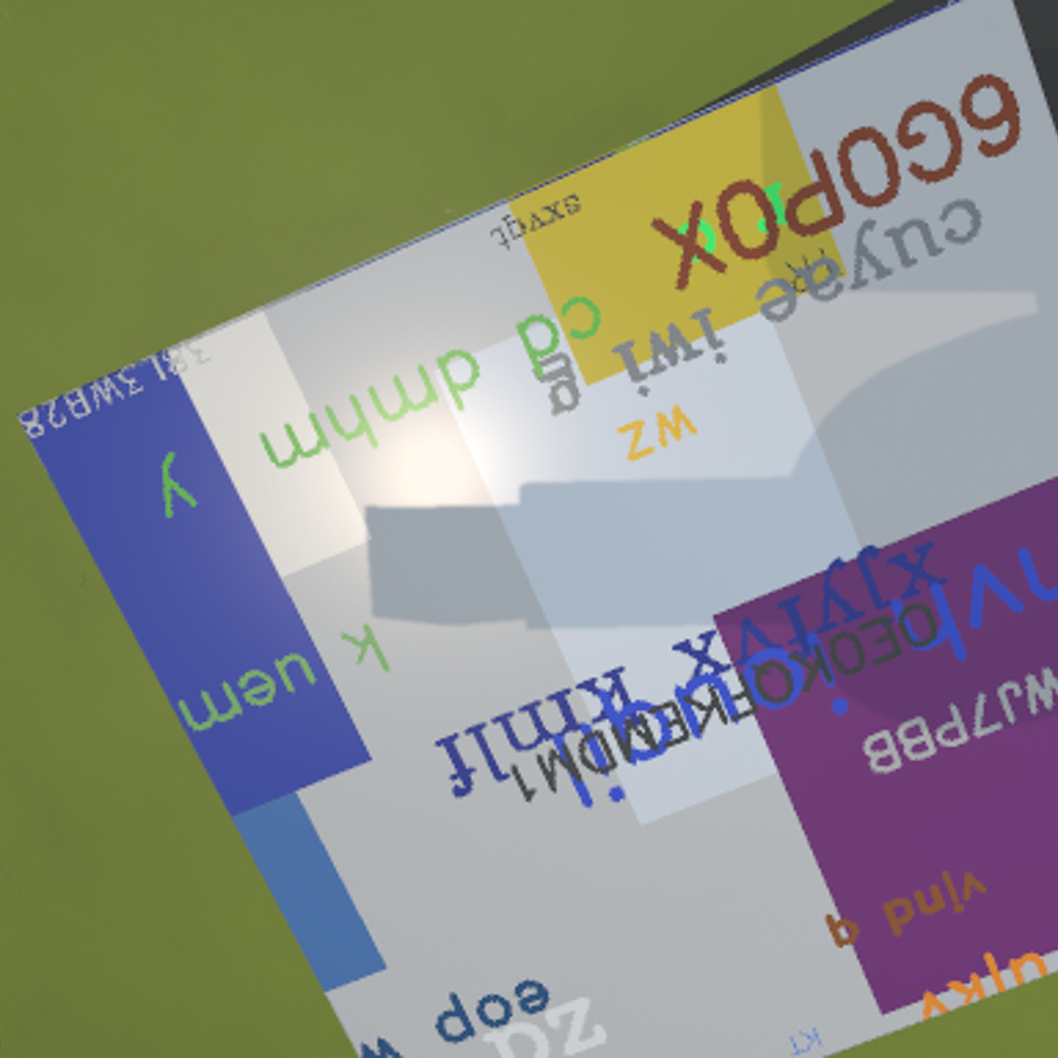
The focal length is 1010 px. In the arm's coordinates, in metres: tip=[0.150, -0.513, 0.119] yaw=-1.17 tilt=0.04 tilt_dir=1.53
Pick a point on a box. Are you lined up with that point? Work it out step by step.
Box: at (695, 588)
Where the gripper would land: (661, 658)
Gap right in the image ≈ 0.006 m
Gap up in the image ≈ 0.012 m
Image right, in the arm's axes = (cos(yaw), sin(yaw)) = (cos(-1.17), sin(-1.17)) = (0.390, -0.921)
Image up, in the arm's axes = (-sin(yaw), cos(yaw)) = (0.921, 0.390)
Move = gap right × image right + gap up × image up = 0.006 × (0.390, -0.921) + 0.012 × (0.921, 0.390) = (0.013, -0.001) m
Target = tip + move = (0.150, -0.513) + (0.013, -0.001) = (0.163, -0.514) m
Distance to move = √(0.013² + (-0.001)²) = 0.013 m
Lined up (within 0.02 m)? 0.013 < 0.02, so yes
